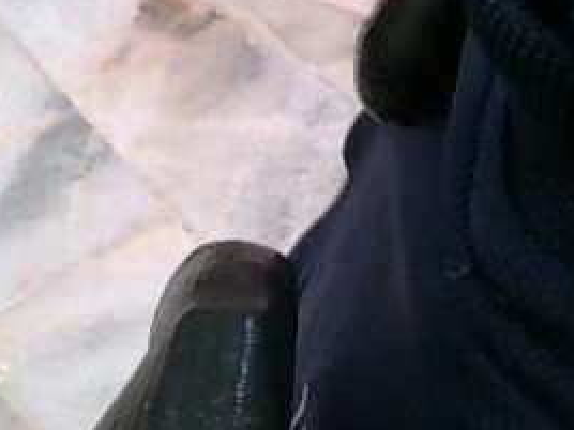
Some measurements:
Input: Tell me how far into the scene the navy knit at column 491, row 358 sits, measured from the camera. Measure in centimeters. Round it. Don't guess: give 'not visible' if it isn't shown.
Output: I'd say 6 cm.
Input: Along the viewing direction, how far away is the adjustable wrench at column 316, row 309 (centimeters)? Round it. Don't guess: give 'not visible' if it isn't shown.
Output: not visible
